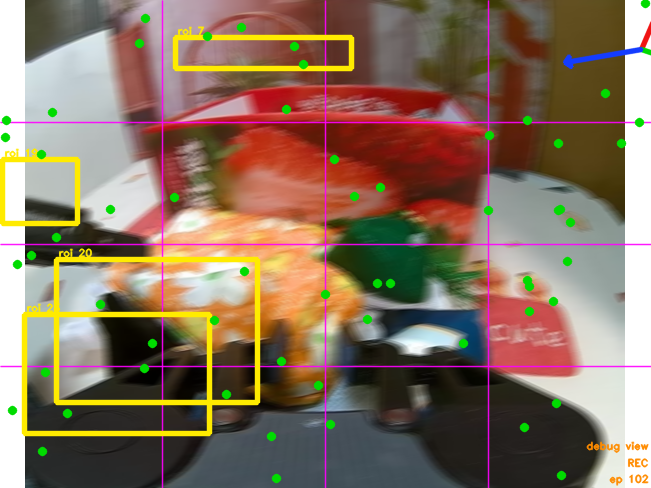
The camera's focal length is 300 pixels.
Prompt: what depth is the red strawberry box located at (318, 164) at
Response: 8.8 inches.

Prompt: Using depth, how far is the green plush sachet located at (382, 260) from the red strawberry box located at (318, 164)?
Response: 3.7 inches.

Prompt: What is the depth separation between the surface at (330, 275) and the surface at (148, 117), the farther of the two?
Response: 25.1 inches.

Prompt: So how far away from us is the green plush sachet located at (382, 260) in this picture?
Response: 6.8 inches.

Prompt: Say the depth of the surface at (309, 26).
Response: 21.5 inches.

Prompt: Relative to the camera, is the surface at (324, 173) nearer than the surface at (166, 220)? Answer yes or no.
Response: Yes.

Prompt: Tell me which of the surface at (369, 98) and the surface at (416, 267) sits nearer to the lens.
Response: The surface at (416, 267).

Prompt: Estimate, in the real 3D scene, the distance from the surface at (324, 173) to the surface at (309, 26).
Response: 21.5 inches.

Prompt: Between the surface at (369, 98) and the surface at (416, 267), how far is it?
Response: 11.8 inches.

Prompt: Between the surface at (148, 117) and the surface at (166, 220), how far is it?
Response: 27.8 inches.

